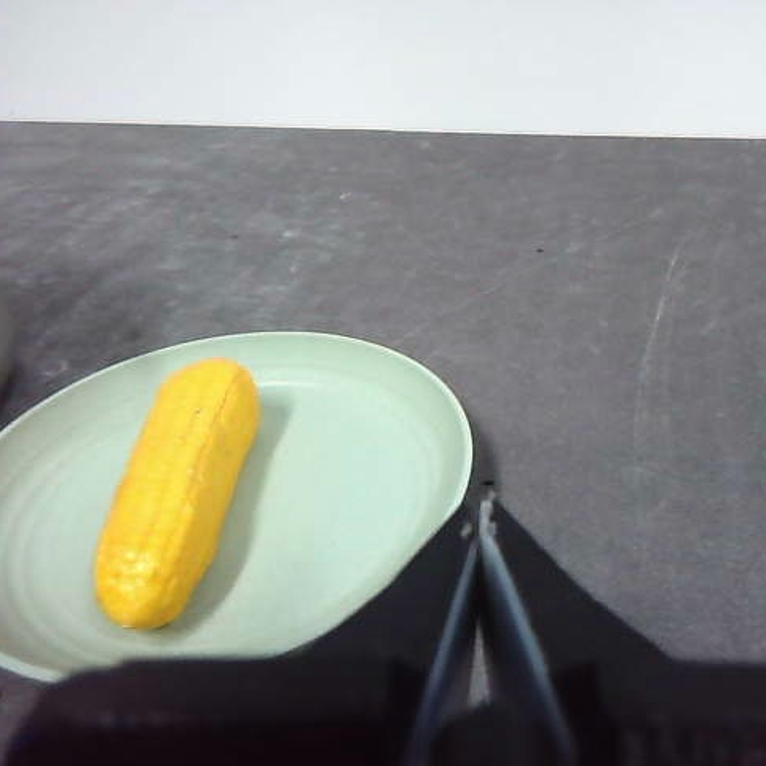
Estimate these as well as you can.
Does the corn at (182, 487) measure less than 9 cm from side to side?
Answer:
yep
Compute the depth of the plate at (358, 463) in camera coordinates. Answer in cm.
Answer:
31.6
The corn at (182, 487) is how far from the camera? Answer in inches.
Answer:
10.1
